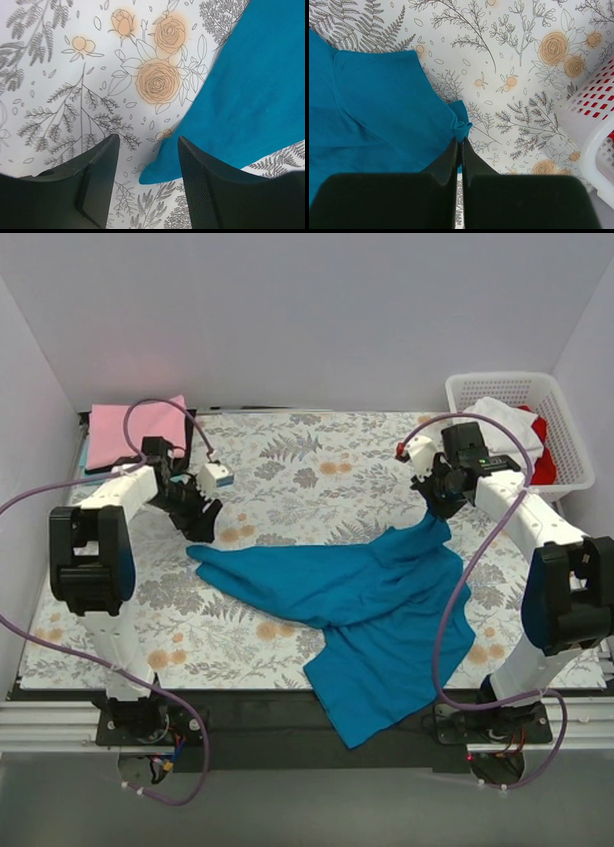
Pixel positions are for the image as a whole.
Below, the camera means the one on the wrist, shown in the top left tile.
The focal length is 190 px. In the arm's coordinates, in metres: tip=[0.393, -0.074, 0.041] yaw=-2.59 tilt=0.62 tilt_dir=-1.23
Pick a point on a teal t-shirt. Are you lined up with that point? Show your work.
Teal t-shirt: at (253, 86)
Going straight down, the gripper lands at: (142, 127)
Error right in the picture ≈ 0.104 m
Error up in the picture ≈ 0.038 m
Picture right, in the arm's axes = (cos(yaw), sin(yaw)) = (cos(-2.59), sin(-2.59)) = (-0.852, -0.524)
Picture up, in the arm's axes = (-sin(yaw), cos(yaw)) = (0.524, -0.852)
Move = error right · picture right + error up · picture up = 0.104 · (-0.852, -0.524) + 0.038 · (0.524, -0.852) = (-0.069, -0.087) m
Goal = tip + move = (0.393, -0.074) + (-0.069, -0.087) = (0.324, -0.161) m
Distance to move = √((-0.069)² + (-0.087)²) = 0.111 m
Lined up (within 0.02 m)? 0.111 ≥ 0.02, so no
